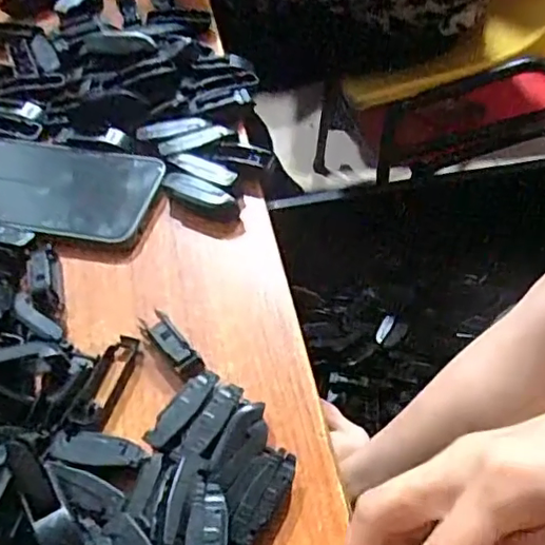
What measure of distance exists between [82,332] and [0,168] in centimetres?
16.0

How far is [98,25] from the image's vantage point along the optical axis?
0.555 meters

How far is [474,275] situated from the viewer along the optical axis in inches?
32.07

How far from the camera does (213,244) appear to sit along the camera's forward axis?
41.0 centimetres

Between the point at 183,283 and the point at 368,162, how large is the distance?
3.034ft

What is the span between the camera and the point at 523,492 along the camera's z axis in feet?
0.637

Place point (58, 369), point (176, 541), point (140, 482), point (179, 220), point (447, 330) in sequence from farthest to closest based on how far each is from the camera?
point (447, 330), point (179, 220), point (58, 369), point (140, 482), point (176, 541)

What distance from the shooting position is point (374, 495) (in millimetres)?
222

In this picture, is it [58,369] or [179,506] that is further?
[58,369]

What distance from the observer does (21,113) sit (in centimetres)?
49.6

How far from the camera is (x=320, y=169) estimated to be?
4.106 feet

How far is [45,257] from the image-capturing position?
40.8cm

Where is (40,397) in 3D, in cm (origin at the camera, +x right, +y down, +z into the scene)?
(-12.1, 6.8, 34.1)

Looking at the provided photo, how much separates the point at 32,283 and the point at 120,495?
0.518 ft

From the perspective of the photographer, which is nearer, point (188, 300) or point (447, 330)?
point (188, 300)

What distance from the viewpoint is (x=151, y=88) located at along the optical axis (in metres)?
0.478

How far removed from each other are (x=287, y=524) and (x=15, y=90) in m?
0.403

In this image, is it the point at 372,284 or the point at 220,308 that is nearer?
the point at 220,308

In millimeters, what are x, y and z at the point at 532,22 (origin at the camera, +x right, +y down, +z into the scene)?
(353, -338, 791)

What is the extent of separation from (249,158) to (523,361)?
233 millimetres

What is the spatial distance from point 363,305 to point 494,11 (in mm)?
417

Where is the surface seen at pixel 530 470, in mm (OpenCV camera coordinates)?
(90, 70, 197)

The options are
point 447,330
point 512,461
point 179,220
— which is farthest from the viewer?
point 447,330
